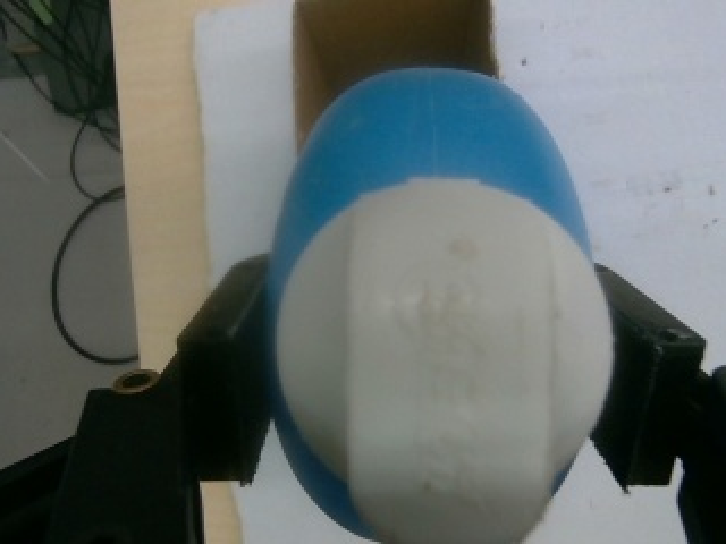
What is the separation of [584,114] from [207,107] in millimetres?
311

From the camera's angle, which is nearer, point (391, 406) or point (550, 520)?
point (391, 406)

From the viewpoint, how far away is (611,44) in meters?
0.383

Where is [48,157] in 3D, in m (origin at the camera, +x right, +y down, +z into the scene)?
(-0.745, -0.272, 1.167)

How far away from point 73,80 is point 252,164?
101.7cm

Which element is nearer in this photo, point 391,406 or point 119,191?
point 391,406

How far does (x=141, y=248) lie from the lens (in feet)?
1.438

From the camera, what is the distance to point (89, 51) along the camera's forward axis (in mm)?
1155

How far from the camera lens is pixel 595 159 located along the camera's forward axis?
1.248ft

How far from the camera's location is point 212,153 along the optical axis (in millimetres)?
424

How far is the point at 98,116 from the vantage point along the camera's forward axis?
3.789 ft

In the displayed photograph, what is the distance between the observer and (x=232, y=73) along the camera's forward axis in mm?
421

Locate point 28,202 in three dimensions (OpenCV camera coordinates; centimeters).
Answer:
(-79.3, -16.4, 116.6)

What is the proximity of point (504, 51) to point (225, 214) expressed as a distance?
0.266 metres

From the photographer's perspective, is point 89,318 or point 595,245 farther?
point 89,318

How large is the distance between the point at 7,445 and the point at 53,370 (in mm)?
208

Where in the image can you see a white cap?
(443,363)

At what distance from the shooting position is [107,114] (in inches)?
45.37
